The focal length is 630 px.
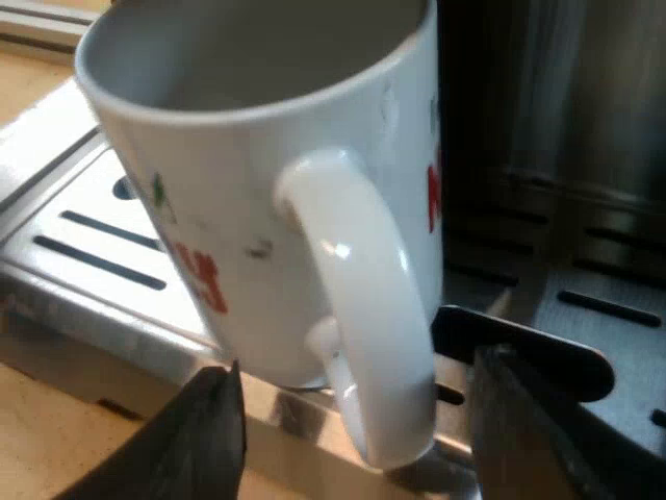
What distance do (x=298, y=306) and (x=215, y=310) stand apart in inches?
1.06

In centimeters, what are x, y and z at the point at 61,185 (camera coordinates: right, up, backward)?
(-12.1, 3.2, -27.6)

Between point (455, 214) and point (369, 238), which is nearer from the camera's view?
point (369, 238)

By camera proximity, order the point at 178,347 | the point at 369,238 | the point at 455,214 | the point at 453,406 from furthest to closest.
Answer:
the point at 455,214 → the point at 178,347 → the point at 453,406 → the point at 369,238

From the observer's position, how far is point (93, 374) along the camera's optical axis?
23.4 centimetres

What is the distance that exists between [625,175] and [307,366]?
13.1 centimetres

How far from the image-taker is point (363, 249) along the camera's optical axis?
0.110m

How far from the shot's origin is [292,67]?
0.179 meters

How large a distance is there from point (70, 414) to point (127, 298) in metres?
0.067

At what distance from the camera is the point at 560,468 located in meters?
0.080

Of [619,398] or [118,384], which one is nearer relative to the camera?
[619,398]

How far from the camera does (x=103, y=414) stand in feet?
0.839

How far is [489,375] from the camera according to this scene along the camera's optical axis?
111mm

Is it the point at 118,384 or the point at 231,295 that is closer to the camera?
the point at 231,295

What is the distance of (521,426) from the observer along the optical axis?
0.309ft

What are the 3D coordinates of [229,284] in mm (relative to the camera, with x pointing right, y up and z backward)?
(-27, -6, -155)

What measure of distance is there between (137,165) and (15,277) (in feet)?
0.445

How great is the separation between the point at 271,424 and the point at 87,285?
9.2cm

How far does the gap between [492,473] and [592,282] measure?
11.7cm

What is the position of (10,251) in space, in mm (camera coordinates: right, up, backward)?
(-129, 4, -250)

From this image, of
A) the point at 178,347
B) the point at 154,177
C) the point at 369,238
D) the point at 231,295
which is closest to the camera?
the point at 369,238

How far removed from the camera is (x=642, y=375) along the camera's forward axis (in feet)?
0.596

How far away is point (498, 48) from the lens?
21.2cm
